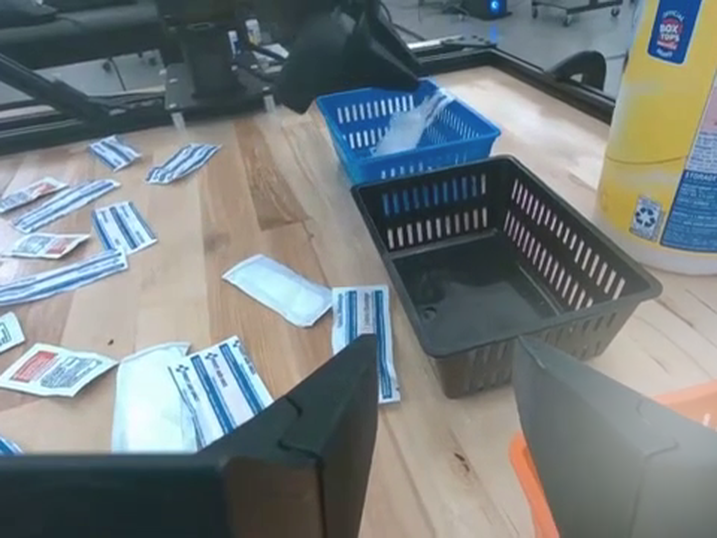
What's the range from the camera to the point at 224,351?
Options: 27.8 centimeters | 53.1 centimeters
27.8 centimeters

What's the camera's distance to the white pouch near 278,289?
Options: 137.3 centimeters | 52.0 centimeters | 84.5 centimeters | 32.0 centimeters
32.0 centimeters

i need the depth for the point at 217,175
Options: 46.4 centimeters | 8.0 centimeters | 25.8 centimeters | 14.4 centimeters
46.4 centimeters

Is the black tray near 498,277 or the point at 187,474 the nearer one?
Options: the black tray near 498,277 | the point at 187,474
the point at 187,474

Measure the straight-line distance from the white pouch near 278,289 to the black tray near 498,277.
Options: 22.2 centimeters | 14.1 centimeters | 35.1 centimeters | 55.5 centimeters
14.1 centimeters

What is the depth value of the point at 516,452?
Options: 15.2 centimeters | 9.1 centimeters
15.2 centimeters

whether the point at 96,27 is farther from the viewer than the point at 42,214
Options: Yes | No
Yes

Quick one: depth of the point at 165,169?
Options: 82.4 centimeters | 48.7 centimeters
48.7 centimeters

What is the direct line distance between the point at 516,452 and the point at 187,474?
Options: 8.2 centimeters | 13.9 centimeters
13.9 centimeters

